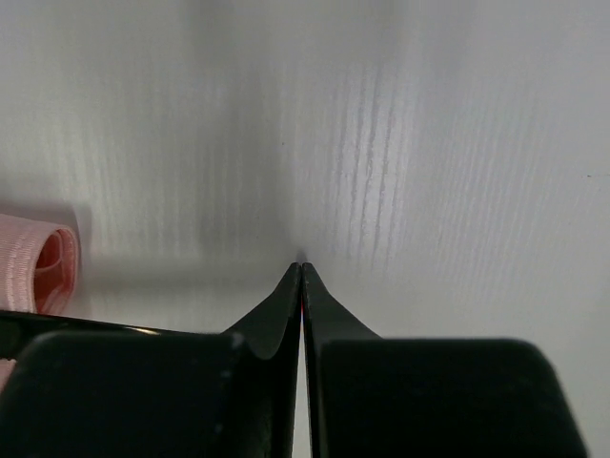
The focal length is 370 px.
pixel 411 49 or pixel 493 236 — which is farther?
pixel 493 236

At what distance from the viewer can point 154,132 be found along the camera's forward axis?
12.6cm

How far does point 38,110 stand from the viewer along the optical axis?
11.9 cm

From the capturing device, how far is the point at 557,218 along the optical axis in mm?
153

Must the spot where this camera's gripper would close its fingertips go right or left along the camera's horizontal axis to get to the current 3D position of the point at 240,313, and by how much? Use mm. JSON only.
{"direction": "left", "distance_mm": 25}

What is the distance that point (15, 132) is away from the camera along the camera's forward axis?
4.77 inches

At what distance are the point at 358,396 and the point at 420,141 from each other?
4.74 inches

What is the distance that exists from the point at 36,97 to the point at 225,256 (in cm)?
8.1

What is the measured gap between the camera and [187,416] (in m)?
0.029

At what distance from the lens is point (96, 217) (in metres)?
0.134

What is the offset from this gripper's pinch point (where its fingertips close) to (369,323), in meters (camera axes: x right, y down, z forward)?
(0.030, 0.024, 0.014)

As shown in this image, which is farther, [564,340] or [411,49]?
[564,340]

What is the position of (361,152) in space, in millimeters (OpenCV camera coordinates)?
(20, -28, 135)

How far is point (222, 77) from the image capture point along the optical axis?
4.77 inches

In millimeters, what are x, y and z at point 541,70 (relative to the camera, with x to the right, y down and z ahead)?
(83, -56, 130)

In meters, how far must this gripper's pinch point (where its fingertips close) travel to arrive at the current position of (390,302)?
0.043

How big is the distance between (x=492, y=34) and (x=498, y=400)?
0.431ft

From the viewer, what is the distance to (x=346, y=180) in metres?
0.138

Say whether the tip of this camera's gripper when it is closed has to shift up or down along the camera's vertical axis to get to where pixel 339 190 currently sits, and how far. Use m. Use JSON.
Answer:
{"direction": "up", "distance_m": 0.032}

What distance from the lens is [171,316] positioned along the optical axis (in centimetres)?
15.3

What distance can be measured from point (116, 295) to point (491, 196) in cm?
15.3

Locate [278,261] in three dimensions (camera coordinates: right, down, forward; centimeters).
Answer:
(-1.1, 1.3, 14.8)

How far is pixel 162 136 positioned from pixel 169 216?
0.094ft

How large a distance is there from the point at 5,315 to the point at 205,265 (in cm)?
6.5

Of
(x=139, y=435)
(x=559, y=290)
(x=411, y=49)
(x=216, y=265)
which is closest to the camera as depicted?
(x=139, y=435)

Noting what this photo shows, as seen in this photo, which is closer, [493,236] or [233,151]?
[233,151]

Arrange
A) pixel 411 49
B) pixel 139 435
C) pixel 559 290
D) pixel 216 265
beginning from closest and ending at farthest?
pixel 139 435 → pixel 411 49 → pixel 216 265 → pixel 559 290
